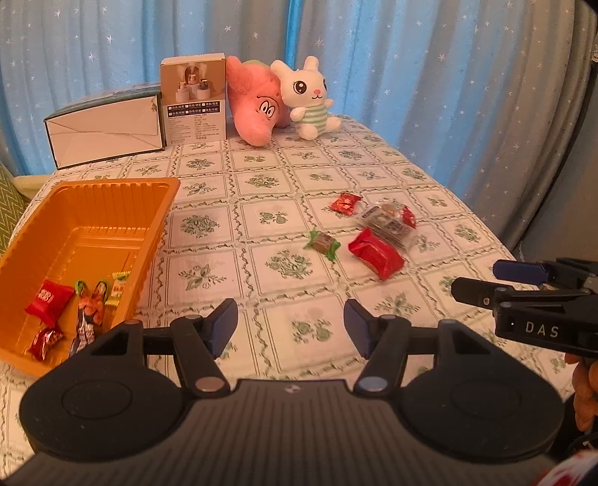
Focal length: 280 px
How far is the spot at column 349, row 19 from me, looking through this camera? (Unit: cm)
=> 57.6
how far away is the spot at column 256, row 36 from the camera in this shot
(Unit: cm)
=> 58.4
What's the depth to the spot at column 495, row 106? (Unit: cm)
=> 76.3
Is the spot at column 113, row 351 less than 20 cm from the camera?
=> yep
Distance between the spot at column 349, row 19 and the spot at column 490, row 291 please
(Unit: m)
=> 0.755
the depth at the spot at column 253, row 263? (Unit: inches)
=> 12.5
